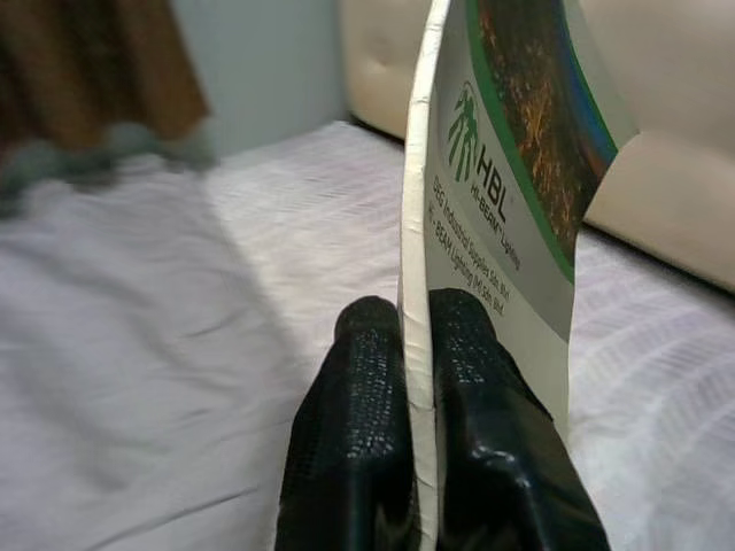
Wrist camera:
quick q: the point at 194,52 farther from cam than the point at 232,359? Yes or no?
Yes.
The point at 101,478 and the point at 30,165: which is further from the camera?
The point at 30,165.
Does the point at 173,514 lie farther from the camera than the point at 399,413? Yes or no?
Yes.
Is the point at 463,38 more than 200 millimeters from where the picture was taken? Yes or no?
No.
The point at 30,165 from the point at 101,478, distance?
676 millimeters.
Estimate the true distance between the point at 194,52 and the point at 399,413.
976 millimeters.
